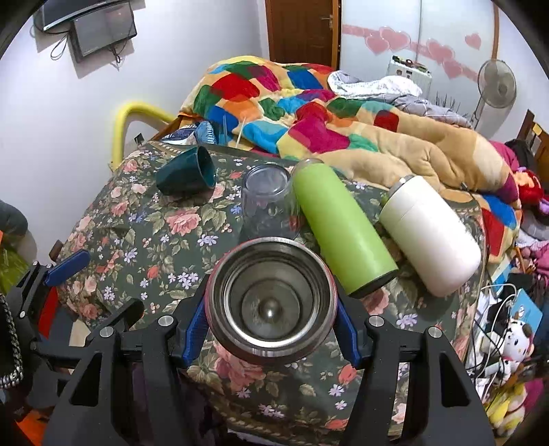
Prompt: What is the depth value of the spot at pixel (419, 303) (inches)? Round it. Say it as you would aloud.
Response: eight inches

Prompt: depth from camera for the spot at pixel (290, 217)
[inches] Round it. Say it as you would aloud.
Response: ten inches

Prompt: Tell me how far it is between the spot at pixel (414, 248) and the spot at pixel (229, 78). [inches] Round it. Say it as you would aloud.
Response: thirty-one inches

